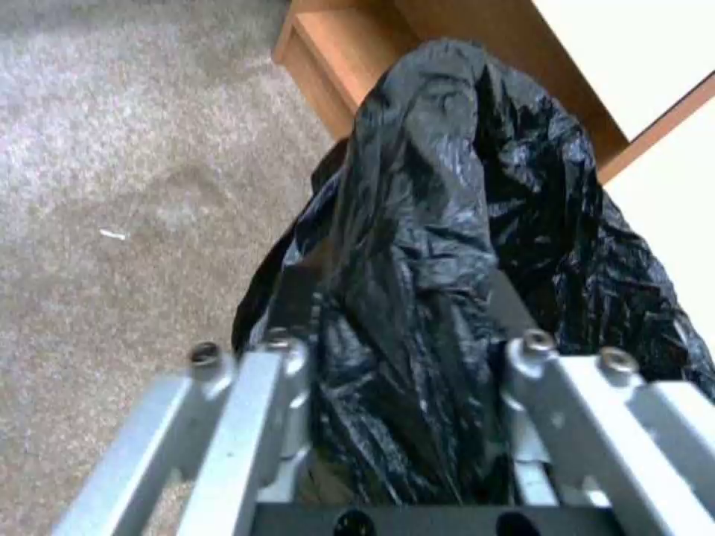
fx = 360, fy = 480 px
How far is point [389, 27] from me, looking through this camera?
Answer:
Point [389, 27] sits about 65.1 cm away.
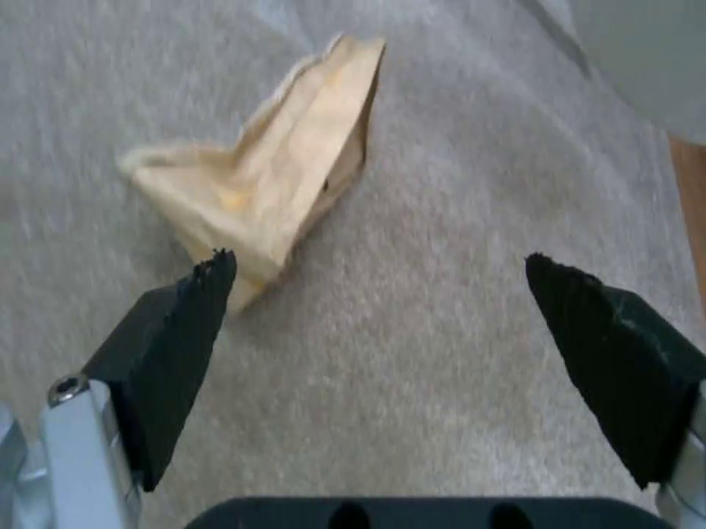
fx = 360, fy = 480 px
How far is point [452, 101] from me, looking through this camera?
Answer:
Point [452, 101] sits about 36.2 cm away.
